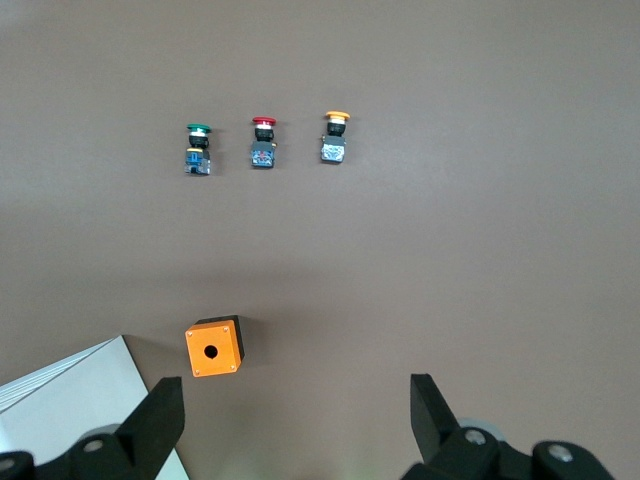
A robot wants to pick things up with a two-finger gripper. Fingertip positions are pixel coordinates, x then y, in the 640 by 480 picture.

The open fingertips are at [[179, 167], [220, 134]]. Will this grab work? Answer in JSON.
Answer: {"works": true}

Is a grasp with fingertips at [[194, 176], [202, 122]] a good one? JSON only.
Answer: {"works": true}

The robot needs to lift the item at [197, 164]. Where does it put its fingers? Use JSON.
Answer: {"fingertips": [[180, 149], [221, 152]]}

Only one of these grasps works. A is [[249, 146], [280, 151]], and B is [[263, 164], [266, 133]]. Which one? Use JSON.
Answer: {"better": "A", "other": "too_narrow"}

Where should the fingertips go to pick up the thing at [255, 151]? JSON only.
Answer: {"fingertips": [[248, 142], [282, 144]]}

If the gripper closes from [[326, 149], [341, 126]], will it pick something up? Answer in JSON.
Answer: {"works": false, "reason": "too_narrow"}

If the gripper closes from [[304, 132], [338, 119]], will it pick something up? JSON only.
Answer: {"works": false, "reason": "finger_hits_object"}

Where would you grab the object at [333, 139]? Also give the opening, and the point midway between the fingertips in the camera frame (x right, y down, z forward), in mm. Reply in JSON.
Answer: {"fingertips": [[319, 136], [350, 140]], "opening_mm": 52, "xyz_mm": [20, -169, 636]}

